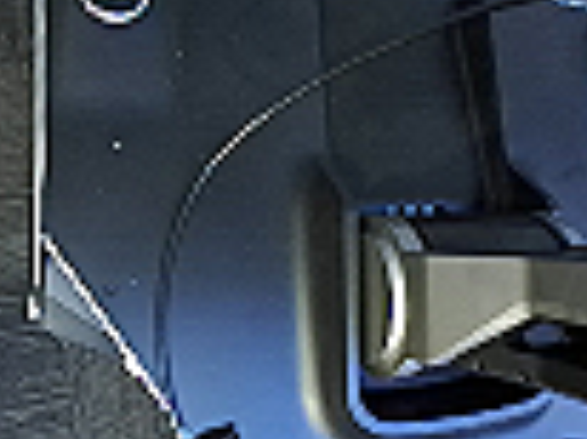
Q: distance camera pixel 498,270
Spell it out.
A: two hundred ninety-three millimetres
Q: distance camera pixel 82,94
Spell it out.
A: three hundred ninety-seven millimetres
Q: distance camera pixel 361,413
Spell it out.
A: four hundred six millimetres
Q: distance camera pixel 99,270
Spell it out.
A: three hundred eighty-three millimetres
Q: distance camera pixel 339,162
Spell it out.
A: four hundred eighty-three millimetres
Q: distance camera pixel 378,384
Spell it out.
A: four hundred fifty-six millimetres
